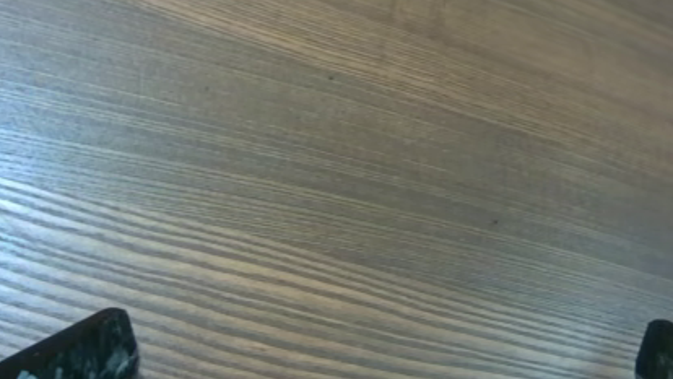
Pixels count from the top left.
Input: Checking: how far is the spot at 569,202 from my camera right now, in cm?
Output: 36.3 cm.
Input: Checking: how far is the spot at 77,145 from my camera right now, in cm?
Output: 29.9 cm.
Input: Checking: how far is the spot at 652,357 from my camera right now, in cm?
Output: 8.8 cm.
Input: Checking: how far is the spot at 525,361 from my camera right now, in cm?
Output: 32.4 cm.
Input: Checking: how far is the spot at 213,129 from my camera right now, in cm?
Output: 31.8 cm.
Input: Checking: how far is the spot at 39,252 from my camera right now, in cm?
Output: 28.2 cm.
